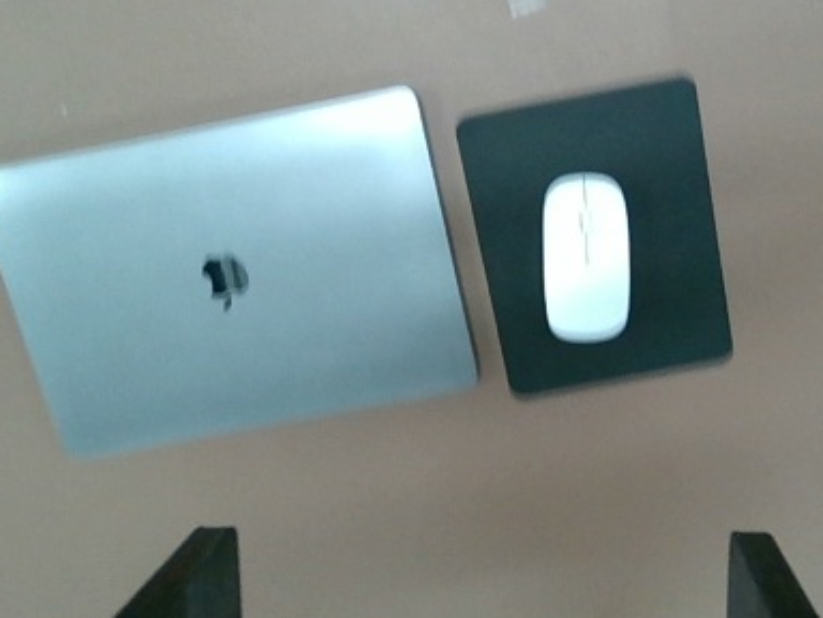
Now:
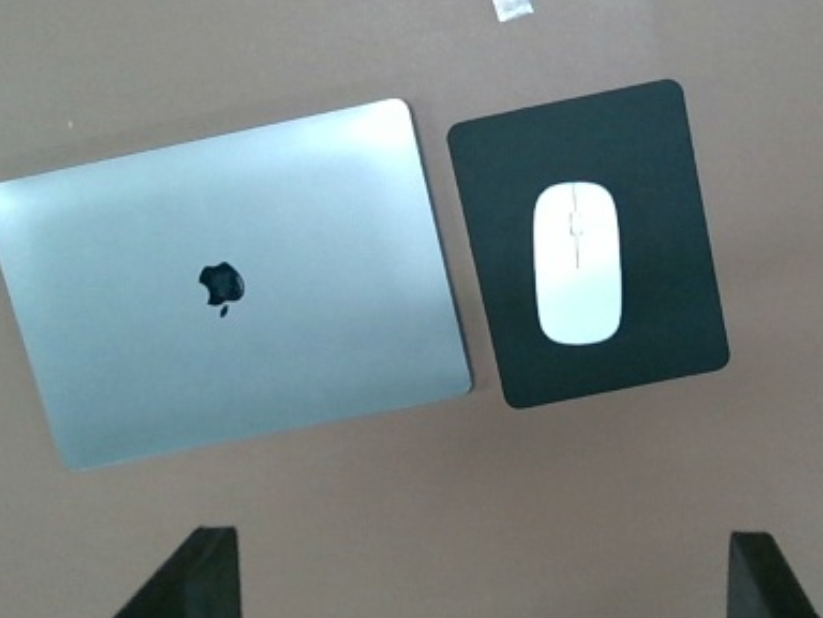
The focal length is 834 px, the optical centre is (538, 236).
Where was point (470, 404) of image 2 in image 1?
[475, 395]
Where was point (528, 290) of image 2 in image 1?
[536, 285]
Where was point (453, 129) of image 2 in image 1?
[463, 123]
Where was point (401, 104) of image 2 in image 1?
[409, 93]
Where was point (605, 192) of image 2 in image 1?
[615, 186]
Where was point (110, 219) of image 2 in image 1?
[108, 209]
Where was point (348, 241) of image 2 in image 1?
[354, 234]
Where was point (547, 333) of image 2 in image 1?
[554, 327]
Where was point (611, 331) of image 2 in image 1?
[618, 326]
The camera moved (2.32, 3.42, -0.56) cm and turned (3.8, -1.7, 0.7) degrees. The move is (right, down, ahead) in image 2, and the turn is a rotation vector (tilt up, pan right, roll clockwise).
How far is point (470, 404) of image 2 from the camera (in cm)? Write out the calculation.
Same point in image 1: (475, 395)
Lens distortion: small
Without the rotation = (475, 395) rotated by (-3.8, 1.7, -0.7) degrees = (501, 453)
Shift in y = 453 - 404 = 49 px
Pixels from centre = 453 - 236 = 217 px
Depth = (focal length × move down - pixels from centre × move ahead) / shift = (834 × 3.42 - 217 × (-0.56)) / 49 = (2852.28 - (-121.52)) / 49 = 2973.8 / 49 = 60.7 cm
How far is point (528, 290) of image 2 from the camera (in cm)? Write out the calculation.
Same point in image 1: (536, 285)
Lens distortion: small
Without the rotation = (536, 285) rotated by (-3.8, 1.7, -0.7) degrees = (562, 341)
Shift in y = 341 - 290 = 51 px
Pixels from centre = 341 - 236 = 105 px
Depth = (focal length × move down - pixels from centre × move ahead) / shift = (834 × 3.42 - 105 × (-0.56)) / 51 = (2852.28 - (-58.8)) / 51 = 2911.08 / 51 = 57.1 cm
